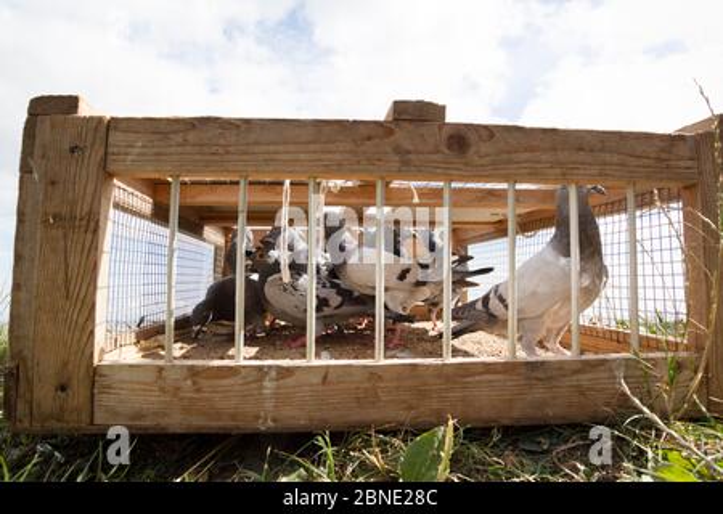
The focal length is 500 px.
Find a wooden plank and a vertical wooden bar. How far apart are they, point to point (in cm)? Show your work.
Wooden plank: pixel (373, 394), depth ≈ 69.5 cm
Vertical wooden bar: pixel (66, 267), depth ≈ 67.3 cm
Offset in the image plane ≈ 45.3 cm
Depth offset = 69.5 − 67.3 = 2.2 cm
Straight-line distance = √(offset in the image plane² + depth offset²) = √(45.3² + 2.2²) = 45.4 cm
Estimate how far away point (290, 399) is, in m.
0.688
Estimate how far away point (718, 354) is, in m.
0.744
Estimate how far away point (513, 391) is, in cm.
71.3
